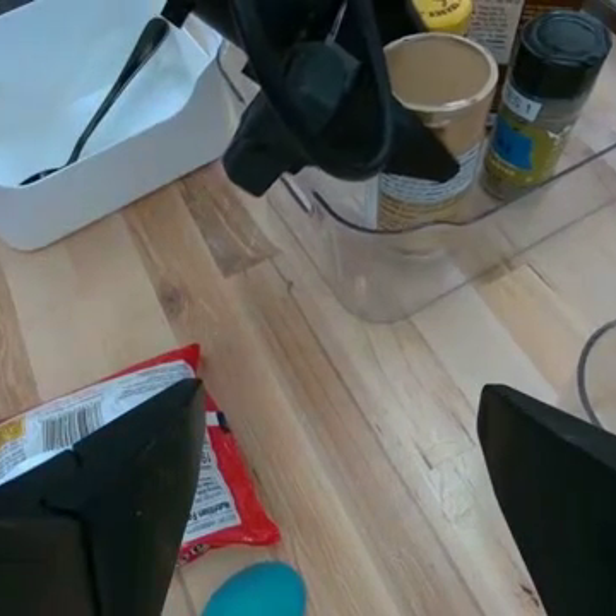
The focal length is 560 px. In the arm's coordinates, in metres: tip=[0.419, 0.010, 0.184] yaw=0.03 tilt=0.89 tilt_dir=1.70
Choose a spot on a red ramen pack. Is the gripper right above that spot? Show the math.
Red ramen pack: pixel (219, 497)
Where the gripper would land: (357, 544)
Error right in the picture ≈ -0.064 m
Error up in the picture ≈ 0.018 m
Picture right, in the arm's axes = (cos(yaw), sin(yaw)) = (cos(0.03), sin(0.03)) = (1.000, 0.030)
Picture up, in the arm's axes = (-sin(yaw), cos(yaw)) = (-0.030, 1.000)
Move = error right × picture right + error up × picture up = -0.064 × (1.000, 0.030) + 0.018 × (-0.030, 1.000) = (-0.065, 0.016) m
New position = tip + move = (0.419, 0.010) + (-0.065, 0.016) = (0.354, 0.026) m
Distance to move = √((-0.065)² + 0.016²) = 0.067 m
Lined up (within 0.02 m)? 0.067 ≥ 0.02, so no
